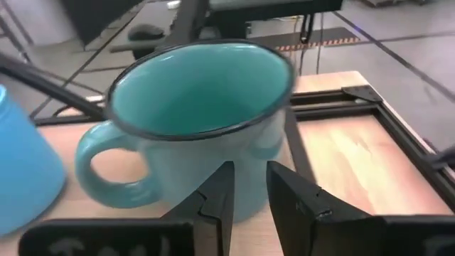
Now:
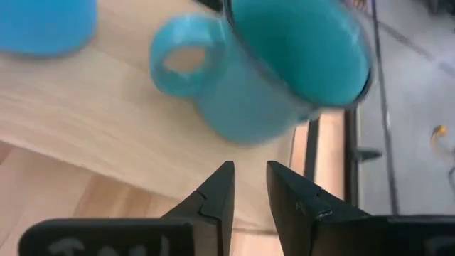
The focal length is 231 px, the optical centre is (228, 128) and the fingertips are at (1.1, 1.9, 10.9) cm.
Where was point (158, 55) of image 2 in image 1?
[81, 168]
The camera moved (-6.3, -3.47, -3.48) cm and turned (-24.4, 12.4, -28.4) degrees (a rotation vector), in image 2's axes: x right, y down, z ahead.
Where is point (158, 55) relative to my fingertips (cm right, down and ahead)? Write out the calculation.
In image 1: (81, 168)
Lens distortion: small
Without the rotation = (81, 168) rotated by (24.4, -12.4, 28.4) degrees = (5, -46)
Disparity in x = 5 - 158 = -153 px
Pixels from centre = 5 - 228 = -223 px
Depth = (focal length * move right - pixels from centre * move ahead) / disparity = (231 * (-6.3) - (-223) * (-3.48)) / (-153) = (-1455.3 - 776.04) / (-153) = -2231.34 / (-153) = 14.6 cm
Right of the camera = (x - centre x) * depth / focal length = (158 - 228) * 14.6 / 231 = -4.4 cm
Down from the camera = (y - centre y) * depth / focal length = (55 - 128) * 14.6 / 231 = -4.6 cm
Offset = (right, down, depth) - fingertips = (-4.4, -4.6, 14.6) - (1.1, 1.9, 10.9) = (-5.5, -6.5, 3.7) cm
Would the fingertips close on that exact spot? no
